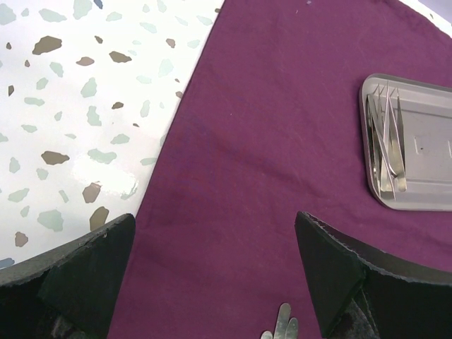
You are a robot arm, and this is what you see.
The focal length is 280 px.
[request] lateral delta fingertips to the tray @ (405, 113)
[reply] My estimate is 22.8 centimetres to the right.
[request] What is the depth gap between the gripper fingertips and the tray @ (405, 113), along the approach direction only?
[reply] Approx. 19.9 centimetres.
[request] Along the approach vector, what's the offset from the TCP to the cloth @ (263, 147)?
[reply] 11.8 centimetres in the pointing direction.
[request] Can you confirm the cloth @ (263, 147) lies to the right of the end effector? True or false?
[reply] True.
